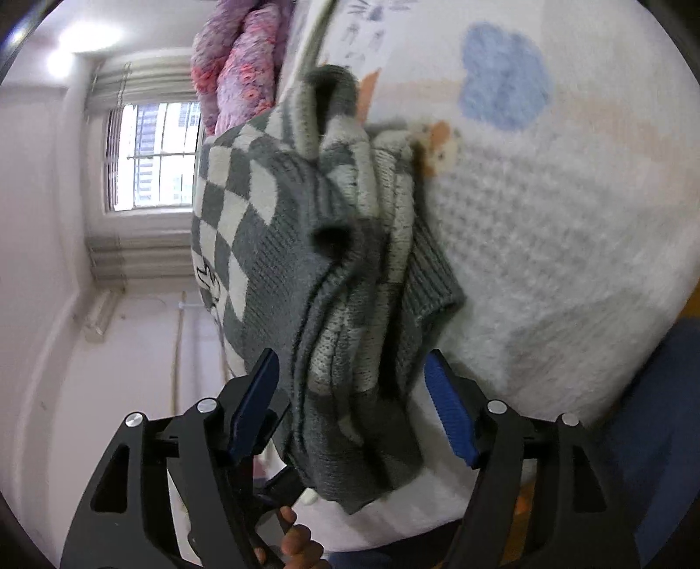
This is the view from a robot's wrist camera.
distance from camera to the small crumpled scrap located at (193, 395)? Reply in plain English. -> I don't see the small crumpled scrap anywhere in the frame.
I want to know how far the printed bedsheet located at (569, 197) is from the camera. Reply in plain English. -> In this image, the depth of the printed bedsheet located at (569, 197) is roughly 66mm.
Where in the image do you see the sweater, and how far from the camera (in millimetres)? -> (315, 263), 113mm
